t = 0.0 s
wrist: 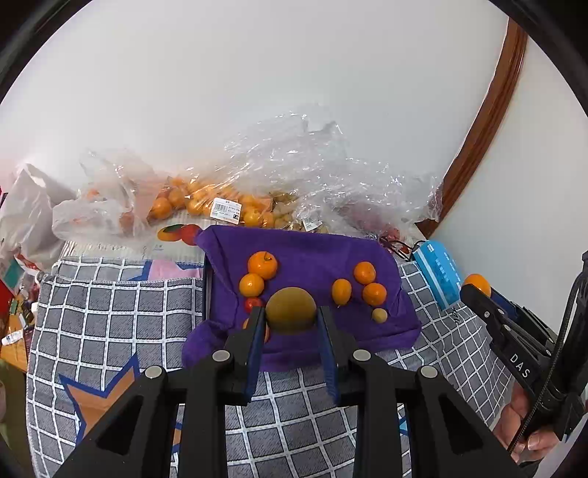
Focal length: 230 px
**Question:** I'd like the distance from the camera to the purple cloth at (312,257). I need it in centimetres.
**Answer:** 39.5 centimeters.

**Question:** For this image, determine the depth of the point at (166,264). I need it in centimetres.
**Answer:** 30.4 centimeters.

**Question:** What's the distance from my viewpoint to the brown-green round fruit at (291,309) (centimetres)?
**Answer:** 11.2 centimeters.

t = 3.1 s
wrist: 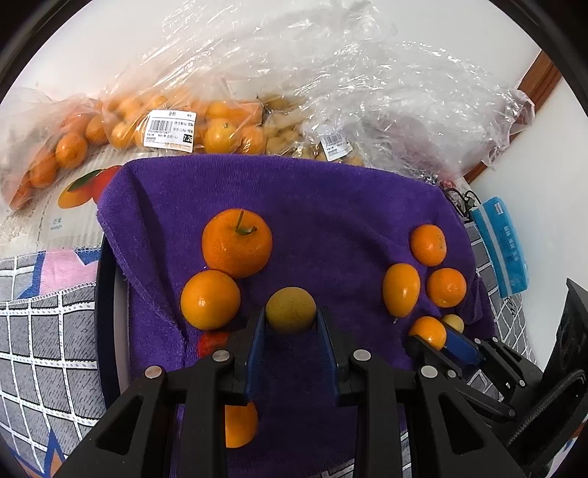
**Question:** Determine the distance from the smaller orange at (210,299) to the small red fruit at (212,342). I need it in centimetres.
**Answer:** 2.4 centimeters.

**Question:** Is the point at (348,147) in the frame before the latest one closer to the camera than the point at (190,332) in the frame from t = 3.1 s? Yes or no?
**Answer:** No.

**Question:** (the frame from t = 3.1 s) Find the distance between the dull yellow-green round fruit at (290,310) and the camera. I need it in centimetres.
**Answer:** 11.0 centimeters.

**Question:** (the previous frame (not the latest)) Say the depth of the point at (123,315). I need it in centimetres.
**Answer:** 23.1 centimeters.

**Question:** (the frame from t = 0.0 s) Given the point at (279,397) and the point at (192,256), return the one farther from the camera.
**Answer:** The point at (192,256).

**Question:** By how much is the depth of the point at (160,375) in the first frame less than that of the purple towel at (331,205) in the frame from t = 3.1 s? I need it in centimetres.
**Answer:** 12.9 centimeters.

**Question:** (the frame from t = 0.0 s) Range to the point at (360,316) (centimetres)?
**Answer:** 34.3 centimeters.

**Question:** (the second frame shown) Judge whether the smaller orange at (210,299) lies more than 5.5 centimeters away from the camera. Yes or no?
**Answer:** Yes.

